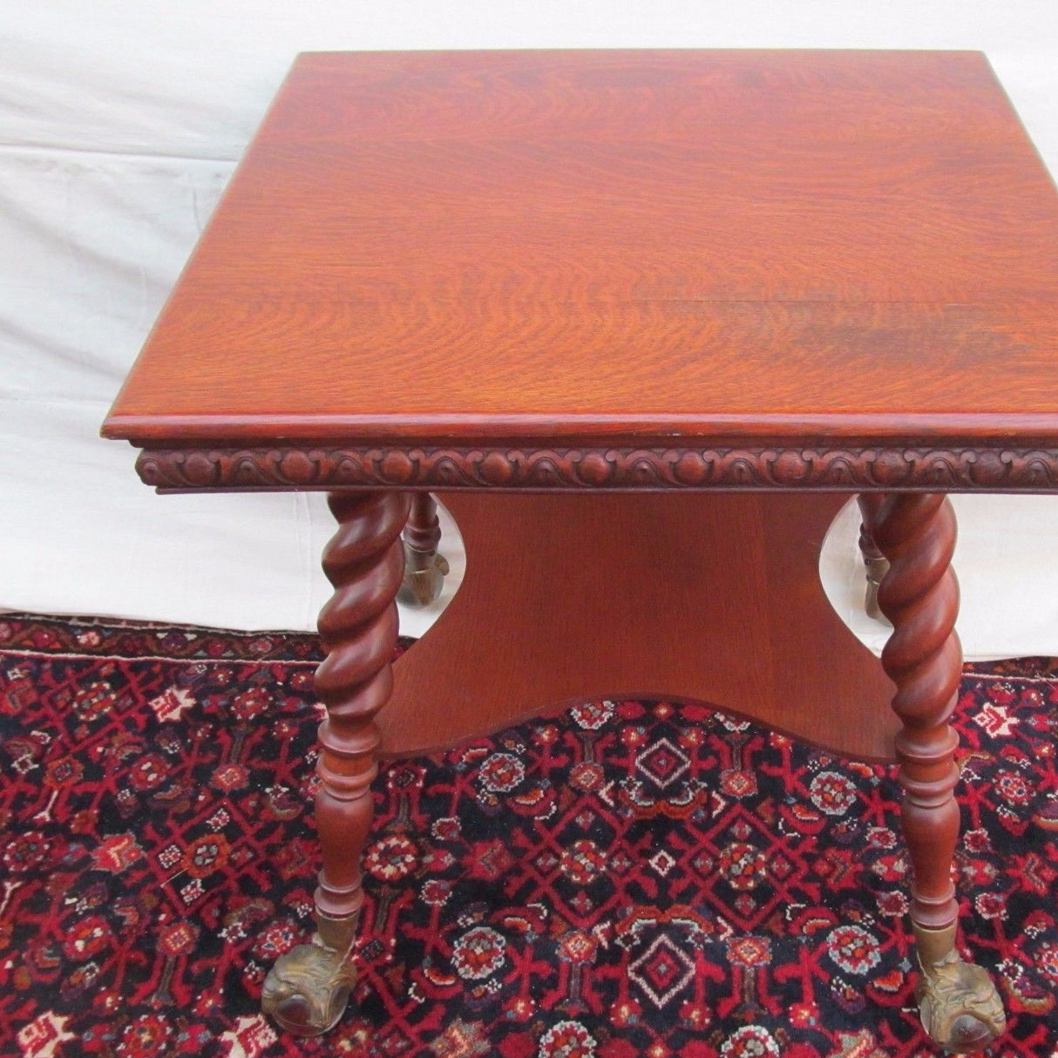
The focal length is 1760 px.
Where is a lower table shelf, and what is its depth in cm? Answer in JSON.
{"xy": [640, 617], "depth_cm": 164.8}
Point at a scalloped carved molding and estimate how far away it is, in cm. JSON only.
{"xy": [650, 469], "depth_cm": 117.3}
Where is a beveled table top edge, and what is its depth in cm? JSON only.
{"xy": [668, 429], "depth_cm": 115.3}
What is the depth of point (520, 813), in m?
1.739
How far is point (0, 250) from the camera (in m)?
1.806
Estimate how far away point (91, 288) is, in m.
1.836
